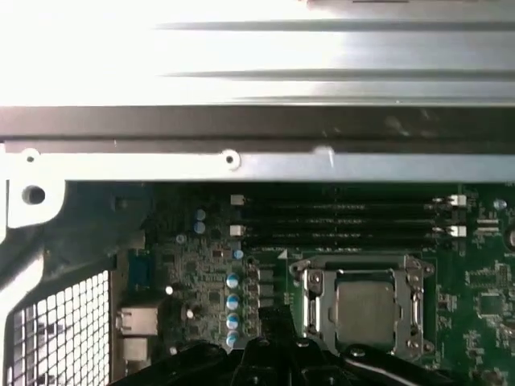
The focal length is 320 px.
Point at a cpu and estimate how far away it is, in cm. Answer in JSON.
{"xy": [366, 309], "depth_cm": 21.8}
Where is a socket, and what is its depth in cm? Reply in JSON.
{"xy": [310, 301], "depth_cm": 22.3}
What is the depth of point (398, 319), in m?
0.219
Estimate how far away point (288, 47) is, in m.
0.252
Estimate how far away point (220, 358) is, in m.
0.102
